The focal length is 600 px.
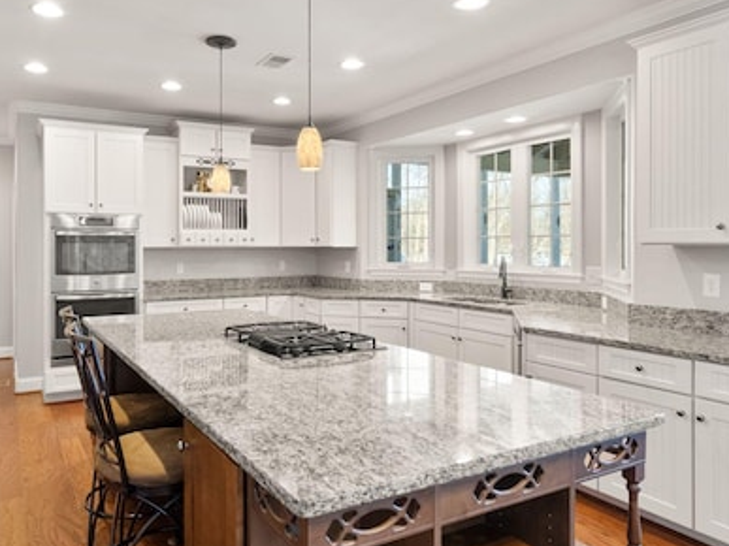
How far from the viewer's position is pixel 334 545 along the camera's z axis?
1111mm

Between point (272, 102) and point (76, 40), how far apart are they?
2.01m

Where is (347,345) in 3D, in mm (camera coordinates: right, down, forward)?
(-77, 293, 2448)

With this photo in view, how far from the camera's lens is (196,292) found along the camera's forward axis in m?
6.05

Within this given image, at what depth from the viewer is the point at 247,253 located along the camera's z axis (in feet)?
21.2

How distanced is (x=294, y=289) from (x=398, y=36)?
345 cm

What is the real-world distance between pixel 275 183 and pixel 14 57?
9.05 feet

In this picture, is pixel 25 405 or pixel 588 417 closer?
pixel 588 417

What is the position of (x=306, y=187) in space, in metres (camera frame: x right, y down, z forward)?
(-0.63, -0.91, 6.23)

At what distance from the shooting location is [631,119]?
3490mm

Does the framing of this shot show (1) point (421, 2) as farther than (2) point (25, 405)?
No

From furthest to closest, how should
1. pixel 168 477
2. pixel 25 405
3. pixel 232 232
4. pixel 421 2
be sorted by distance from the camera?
pixel 232 232, pixel 25 405, pixel 421 2, pixel 168 477

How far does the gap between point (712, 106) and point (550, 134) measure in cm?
190

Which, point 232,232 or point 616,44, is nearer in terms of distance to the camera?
point 616,44

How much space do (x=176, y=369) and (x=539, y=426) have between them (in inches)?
46.6

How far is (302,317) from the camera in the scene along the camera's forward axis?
5855 mm

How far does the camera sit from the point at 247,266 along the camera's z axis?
6.48 m

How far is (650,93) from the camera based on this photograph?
10.4 feet

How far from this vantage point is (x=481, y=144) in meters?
5.38

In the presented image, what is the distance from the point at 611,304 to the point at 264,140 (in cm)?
397

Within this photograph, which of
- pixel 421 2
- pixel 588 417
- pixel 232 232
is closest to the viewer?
pixel 588 417

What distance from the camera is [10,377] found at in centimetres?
597

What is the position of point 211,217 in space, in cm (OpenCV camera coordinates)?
(-152, -55, 579)
